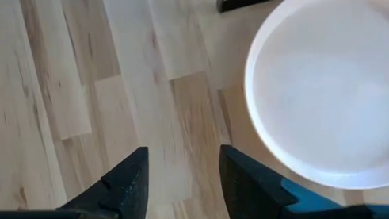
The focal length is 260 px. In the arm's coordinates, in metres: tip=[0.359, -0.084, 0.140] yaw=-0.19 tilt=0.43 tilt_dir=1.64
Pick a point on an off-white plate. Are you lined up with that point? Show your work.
Off-white plate: at (334, 81)
Going straight down, the gripper lands at: (187, 139)
Offset right in the image ≈ 0.138 m
Offset up in the image ≈ 0.056 m
Image right, in the arm's axes = (cos(yaw), sin(yaw)) = (cos(-0.19), sin(-0.19)) = (0.982, -0.189)
Image up, in the arm's axes = (-sin(yaw), cos(yaw)) = (0.189, 0.982)
Move = offset right × image right + offset up × image up = 0.138 × (0.982, -0.189) + 0.056 × (0.189, 0.982) = (0.146, 0.029) m
Goal = tip + move = (0.359, -0.084) + (0.146, 0.029) = (0.505, -0.055) m
Length of the move = √(0.146² + 0.029²) = 0.149 m
Lined up (within 0.02 m)? 0.149 ≥ 0.02, so no
